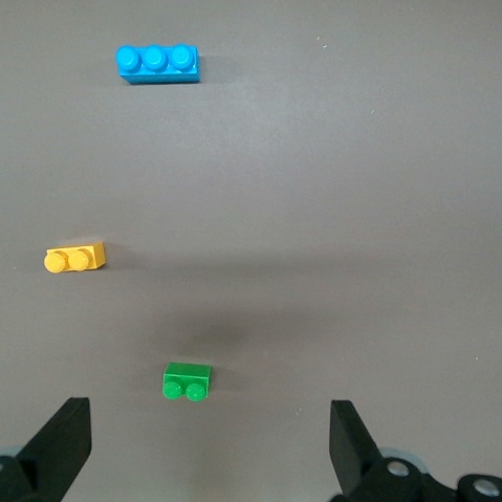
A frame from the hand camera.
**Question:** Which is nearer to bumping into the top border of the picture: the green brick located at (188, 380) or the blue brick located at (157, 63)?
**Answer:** the blue brick

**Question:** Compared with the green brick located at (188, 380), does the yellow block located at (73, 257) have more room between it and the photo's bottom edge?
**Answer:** yes

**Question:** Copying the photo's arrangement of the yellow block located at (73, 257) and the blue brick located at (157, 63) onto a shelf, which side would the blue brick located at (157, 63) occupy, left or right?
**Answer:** right

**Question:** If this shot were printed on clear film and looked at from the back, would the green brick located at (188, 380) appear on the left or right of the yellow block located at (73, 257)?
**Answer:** left

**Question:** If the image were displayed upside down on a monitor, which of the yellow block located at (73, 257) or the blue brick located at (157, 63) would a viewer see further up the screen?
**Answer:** the yellow block

